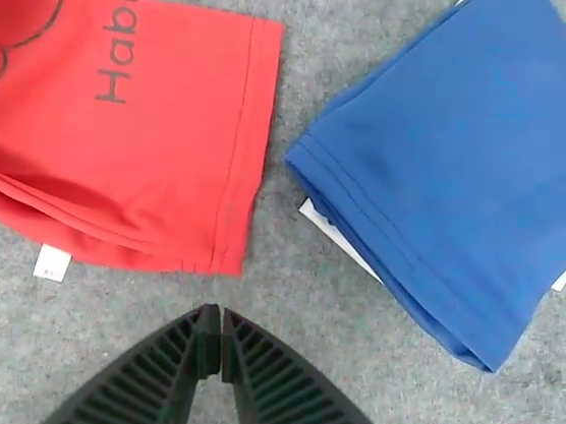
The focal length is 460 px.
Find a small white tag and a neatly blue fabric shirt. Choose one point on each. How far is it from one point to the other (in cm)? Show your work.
Small white tag: at (53, 261), depth ≈ 24.7 cm
Neatly blue fabric shirt: at (434, 162), depth ≈ 23.4 cm
Gap across the image ≈ 20.6 cm
Depth gap = 24.7 - 23.4 = 1.3 cm
Distance = sqrt(gap across the image^2 + depth gap^2) = sqrt(20.6^2 + 1.3^2) = 20.6 cm
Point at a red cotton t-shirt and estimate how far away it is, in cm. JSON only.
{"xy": [101, 124], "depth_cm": 24.6}
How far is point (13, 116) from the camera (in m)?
0.24
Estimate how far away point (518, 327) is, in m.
0.22
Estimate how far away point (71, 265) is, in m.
0.25
